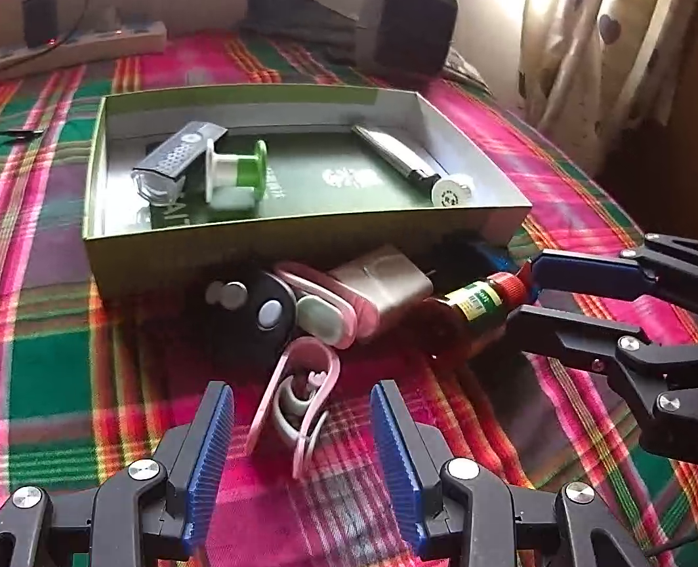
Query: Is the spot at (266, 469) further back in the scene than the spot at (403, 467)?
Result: yes
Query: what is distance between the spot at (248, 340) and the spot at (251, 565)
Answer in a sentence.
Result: That's roughly 7.9 cm.
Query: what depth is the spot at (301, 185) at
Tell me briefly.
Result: Roughly 23.5 cm from the viewpoint.
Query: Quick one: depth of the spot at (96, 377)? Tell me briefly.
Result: 12.8 cm or so.
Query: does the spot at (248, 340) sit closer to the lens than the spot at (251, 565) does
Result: no
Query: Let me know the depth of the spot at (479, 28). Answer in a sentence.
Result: The camera is 61.3 cm from the spot at (479, 28).
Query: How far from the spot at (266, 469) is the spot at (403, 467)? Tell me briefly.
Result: About 6.3 cm apart.
